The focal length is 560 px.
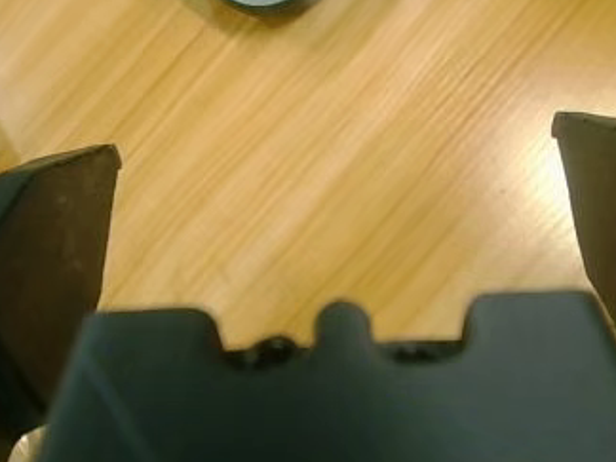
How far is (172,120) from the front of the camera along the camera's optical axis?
0.300 metres

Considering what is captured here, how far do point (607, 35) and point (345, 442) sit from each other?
29.2cm

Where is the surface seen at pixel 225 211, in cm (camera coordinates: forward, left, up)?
(29.0, 4.2, 1.0)

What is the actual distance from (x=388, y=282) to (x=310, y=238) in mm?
44

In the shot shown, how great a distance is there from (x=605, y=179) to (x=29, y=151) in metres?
0.296

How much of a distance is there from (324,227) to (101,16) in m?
0.173

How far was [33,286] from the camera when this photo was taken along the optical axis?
9.0 centimetres

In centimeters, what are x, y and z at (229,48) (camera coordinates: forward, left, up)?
(30.0, 4.3, 9.8)

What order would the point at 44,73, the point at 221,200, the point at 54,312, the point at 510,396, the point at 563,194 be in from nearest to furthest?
1. the point at 510,396
2. the point at 54,312
3. the point at 563,194
4. the point at 221,200
5. the point at 44,73

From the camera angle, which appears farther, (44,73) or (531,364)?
(44,73)

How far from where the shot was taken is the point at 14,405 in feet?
0.286

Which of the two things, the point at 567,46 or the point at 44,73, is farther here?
the point at 44,73

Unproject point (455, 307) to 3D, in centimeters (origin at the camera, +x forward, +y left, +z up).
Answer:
(26.8, -7.0, -3.6)

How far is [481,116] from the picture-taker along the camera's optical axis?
27.6 centimetres

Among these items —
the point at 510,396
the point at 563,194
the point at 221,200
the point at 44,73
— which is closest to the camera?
the point at 510,396

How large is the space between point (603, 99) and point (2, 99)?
1.044 ft

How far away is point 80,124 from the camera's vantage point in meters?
0.308

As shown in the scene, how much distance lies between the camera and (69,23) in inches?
12.42

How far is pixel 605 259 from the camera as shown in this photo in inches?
3.84

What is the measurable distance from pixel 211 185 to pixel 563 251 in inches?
6.95

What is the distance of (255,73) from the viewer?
0.971ft

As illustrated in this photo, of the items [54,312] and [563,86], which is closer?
[54,312]

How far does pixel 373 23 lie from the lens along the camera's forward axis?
289mm
